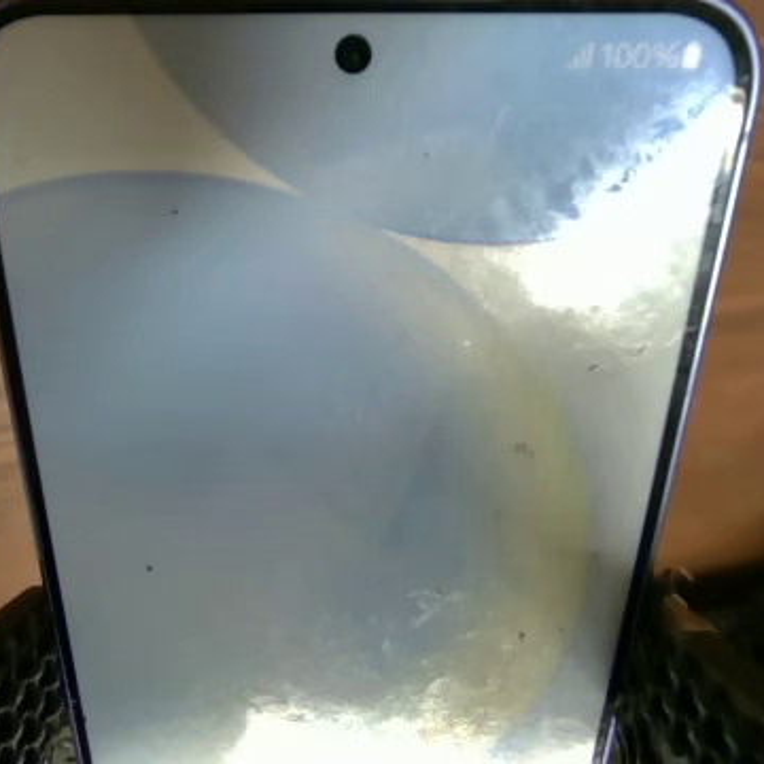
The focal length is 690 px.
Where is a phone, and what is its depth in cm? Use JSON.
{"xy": [353, 215], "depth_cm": 7.1}
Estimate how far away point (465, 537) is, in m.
0.085
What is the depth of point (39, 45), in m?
0.065
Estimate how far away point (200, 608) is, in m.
0.089
